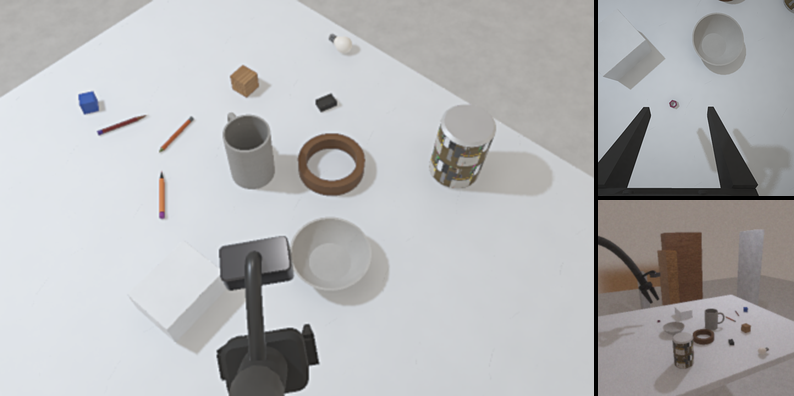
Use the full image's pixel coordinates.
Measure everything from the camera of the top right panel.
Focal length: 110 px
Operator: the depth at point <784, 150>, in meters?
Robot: The camera is 0.300 m from point <784, 150>.
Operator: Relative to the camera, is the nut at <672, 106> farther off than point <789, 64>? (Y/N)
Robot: N
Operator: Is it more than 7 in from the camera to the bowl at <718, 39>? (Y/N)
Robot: Y
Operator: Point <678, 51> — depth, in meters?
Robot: 0.257 m, roughly.
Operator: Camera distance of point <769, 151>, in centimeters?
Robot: Maybe 29.4 cm.
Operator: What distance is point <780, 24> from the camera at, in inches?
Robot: Estimated at 11.8 in.
